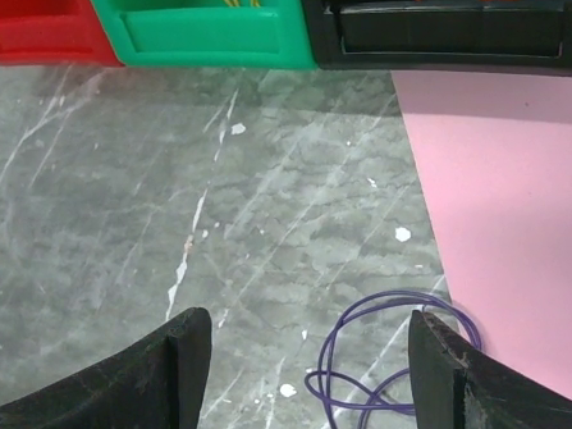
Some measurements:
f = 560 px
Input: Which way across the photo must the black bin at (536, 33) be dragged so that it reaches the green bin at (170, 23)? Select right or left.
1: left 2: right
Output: 1
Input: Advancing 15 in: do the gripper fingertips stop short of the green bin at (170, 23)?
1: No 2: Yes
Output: 1
